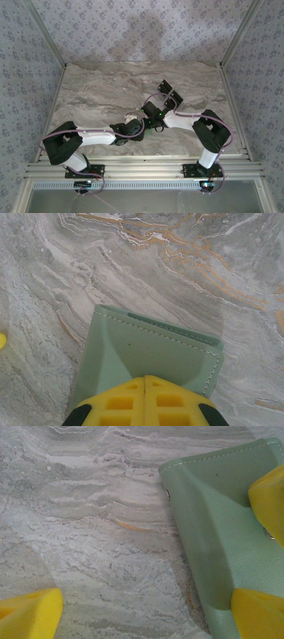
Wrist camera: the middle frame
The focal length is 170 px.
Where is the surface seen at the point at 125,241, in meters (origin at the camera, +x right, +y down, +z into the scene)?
(-0.011, -0.049, 0.108)

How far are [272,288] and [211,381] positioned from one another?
58mm

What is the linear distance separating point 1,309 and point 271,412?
19.5cm

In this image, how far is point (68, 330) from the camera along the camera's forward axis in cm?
12.1

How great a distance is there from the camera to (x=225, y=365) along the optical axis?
0.097 meters

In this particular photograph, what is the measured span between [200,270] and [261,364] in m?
0.061

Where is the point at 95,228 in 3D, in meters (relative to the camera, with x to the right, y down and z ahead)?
(-0.031, -0.060, 0.113)

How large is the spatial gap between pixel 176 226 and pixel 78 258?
67mm

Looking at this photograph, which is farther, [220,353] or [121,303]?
[121,303]

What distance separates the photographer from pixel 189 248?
0.099 meters

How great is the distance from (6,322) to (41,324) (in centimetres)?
3.3

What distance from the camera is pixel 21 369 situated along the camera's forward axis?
0.134 m

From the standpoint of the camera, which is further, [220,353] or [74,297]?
[74,297]

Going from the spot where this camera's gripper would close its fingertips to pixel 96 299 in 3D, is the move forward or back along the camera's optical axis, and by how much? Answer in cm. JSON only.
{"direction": "forward", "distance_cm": 2.2}

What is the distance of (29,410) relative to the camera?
134 millimetres

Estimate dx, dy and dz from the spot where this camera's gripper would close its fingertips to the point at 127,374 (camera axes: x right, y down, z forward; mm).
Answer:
(-9, -5, 3)

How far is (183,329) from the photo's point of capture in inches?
3.81

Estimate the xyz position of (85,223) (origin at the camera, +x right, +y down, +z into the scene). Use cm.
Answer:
(-3.8, -6.5, 11.5)

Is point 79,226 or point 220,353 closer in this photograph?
point 220,353

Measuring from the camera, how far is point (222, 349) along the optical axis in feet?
0.312

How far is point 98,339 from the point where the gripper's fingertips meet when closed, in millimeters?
36

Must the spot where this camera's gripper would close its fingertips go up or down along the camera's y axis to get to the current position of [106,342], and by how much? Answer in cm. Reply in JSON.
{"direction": "up", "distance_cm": 2.2}

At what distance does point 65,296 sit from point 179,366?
0.089m

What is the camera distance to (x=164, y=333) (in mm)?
89

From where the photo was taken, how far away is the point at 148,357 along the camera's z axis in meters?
0.092
